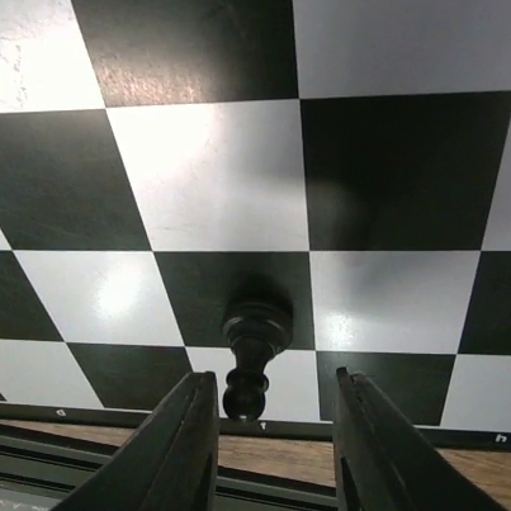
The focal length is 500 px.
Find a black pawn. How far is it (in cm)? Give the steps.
Position in the image: (254, 342)
Opposite edges: (258, 292), (258, 419)
Span in pixels = 419 − 292 = 127 px
Actual span ≈ 2.6 cm
Depth = focal length × actual span ÷ span in pixels = 500 × 2.6 ÷ 127 = 10.2 cm
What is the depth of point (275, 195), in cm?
8.8
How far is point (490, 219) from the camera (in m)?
0.086
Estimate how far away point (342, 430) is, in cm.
8.6
